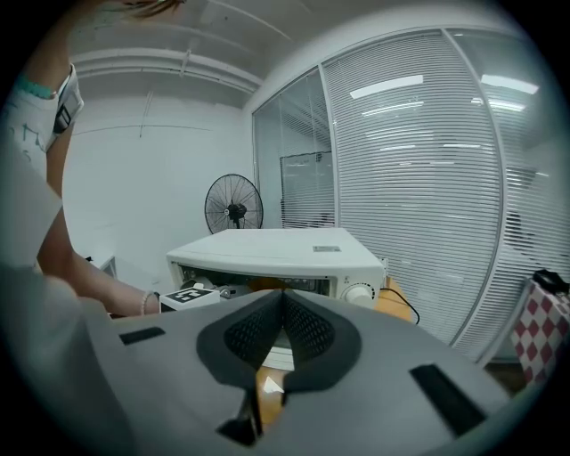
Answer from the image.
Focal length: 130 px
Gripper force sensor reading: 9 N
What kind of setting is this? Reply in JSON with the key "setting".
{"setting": "indoor room with white walls and glass partitions"}
Compare the depth of the microwave @ <285, 250> and the spot at pixel <349, 278>; which is closer to the camera?
the spot at pixel <349, 278>
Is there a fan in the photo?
Yes, there is a black fan in the background.
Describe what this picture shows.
A gripper points toward a white boxy appliance in a room, with a person's arm on the left, a black fan behind it and glass partitions with blinds on the right.
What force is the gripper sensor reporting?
9 N
Work out how far the point @ <265, 286> is from the camera's viewpoint. In centimeters, please. A rough figure will do.
about 38 centimetres
